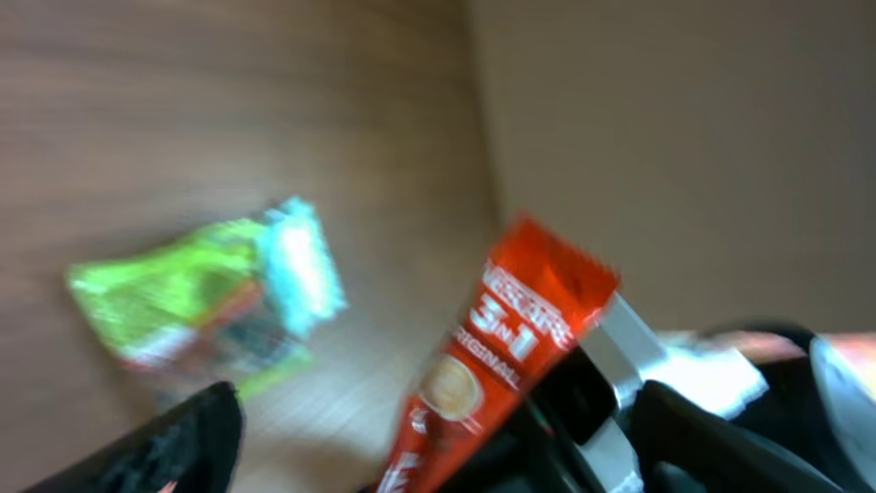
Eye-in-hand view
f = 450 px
does the tool need to go right to center on the long red packet at pixel [545, 288]
Yes.

how far forward along the gripper's pointing direction is the long red packet at pixel [545, 288] relative to the finger tips
Answer in a sentence.
That'd be 3.8 centimeters.

In the gripper's frame, where vertically is the long red packet at pixel [545, 288] compared with the gripper's line of pointing? Answer in a sentence.
Go 0.6 centimeters up.

